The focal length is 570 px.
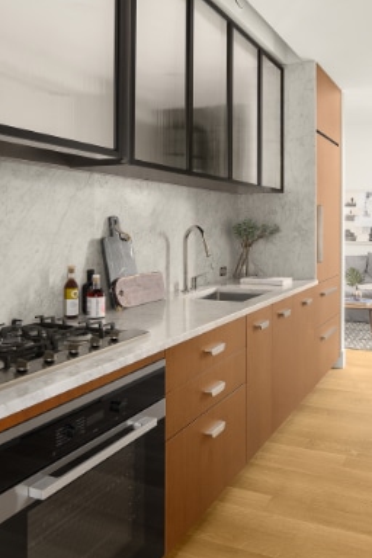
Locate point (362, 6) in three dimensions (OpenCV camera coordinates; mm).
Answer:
(1024, -1587, 3106)

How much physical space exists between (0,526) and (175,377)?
838 millimetres

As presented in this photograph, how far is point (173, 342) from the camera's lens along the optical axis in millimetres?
2060

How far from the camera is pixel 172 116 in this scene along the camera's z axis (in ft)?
8.78

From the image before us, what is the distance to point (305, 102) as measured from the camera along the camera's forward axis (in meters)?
4.18

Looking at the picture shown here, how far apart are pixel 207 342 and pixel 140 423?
1.84 ft

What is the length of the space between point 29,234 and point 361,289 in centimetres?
547

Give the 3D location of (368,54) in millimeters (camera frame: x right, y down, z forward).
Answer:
(1354, -1671, 4002)

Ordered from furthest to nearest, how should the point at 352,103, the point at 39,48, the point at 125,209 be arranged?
the point at 352,103
the point at 125,209
the point at 39,48

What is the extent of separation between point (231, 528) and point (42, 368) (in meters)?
1.36

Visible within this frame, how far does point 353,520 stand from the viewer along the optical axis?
2.53 meters

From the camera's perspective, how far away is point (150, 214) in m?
3.20

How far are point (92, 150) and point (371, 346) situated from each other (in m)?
4.52

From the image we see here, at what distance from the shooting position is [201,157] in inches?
118

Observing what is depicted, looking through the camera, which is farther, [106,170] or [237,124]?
[237,124]

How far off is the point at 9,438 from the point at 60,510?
1.00 ft

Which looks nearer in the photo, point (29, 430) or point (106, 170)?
point (29, 430)

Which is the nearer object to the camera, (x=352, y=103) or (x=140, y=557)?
(x=140, y=557)

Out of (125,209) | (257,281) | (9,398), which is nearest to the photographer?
(9,398)

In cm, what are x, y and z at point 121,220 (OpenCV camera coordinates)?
(-32, -31, 294)

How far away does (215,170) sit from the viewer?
124 inches

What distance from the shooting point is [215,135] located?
3.15 meters

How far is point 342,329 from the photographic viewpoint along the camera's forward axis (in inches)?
199
